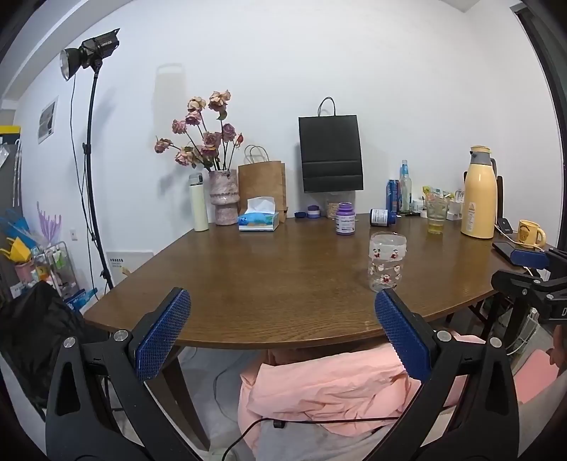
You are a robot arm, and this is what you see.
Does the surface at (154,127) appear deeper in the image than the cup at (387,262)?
yes
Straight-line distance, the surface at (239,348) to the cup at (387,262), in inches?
10.0 in
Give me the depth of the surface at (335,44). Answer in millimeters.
811 mm
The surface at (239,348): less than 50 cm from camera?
yes
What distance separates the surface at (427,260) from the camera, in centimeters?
43.3 cm
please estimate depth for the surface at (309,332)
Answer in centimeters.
26.6 cm
